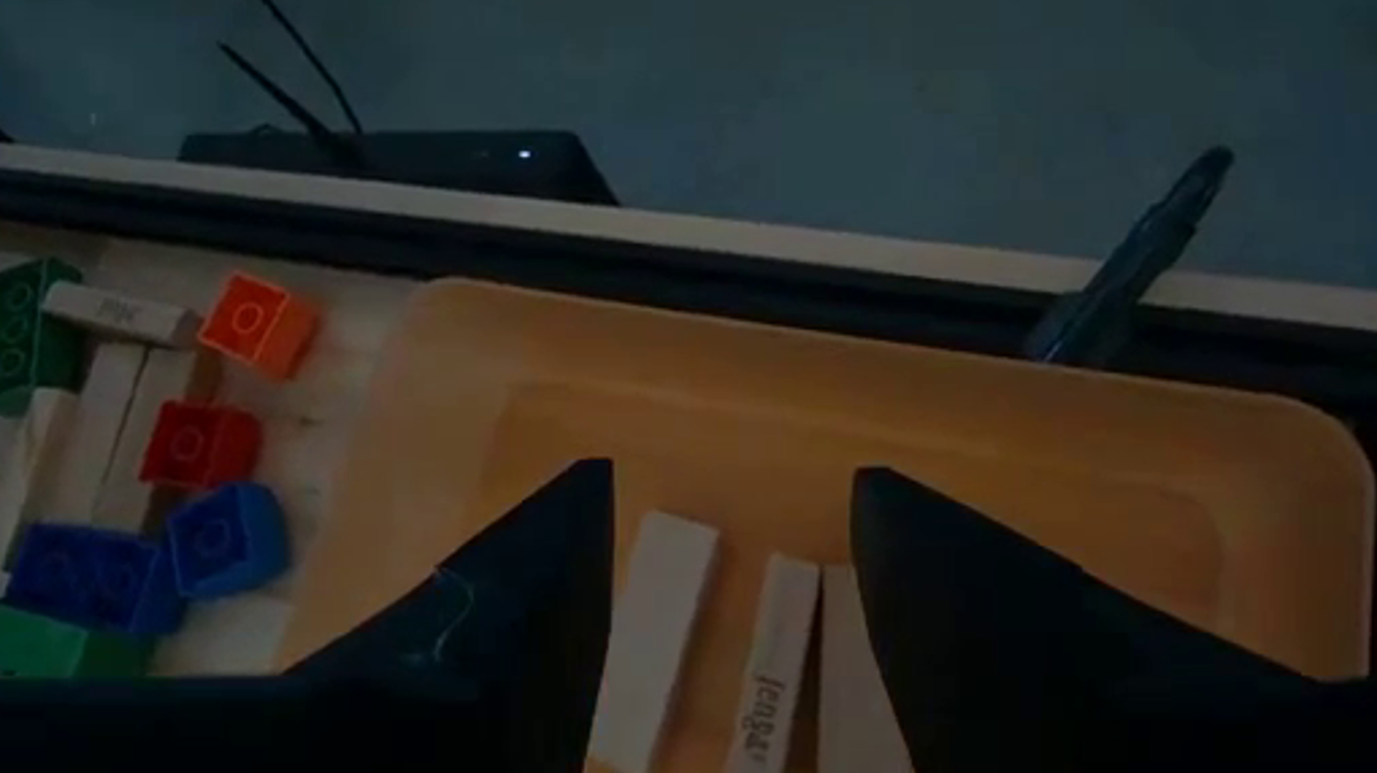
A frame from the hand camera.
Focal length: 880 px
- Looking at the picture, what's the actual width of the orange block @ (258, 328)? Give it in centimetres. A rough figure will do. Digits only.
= 4
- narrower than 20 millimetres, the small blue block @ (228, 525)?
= no
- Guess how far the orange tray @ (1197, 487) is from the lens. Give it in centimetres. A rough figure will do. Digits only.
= 25
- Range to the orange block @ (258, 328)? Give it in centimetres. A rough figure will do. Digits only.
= 34
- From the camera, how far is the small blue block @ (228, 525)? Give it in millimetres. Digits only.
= 312
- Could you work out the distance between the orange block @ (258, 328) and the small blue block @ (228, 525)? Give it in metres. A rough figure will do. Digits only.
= 0.08
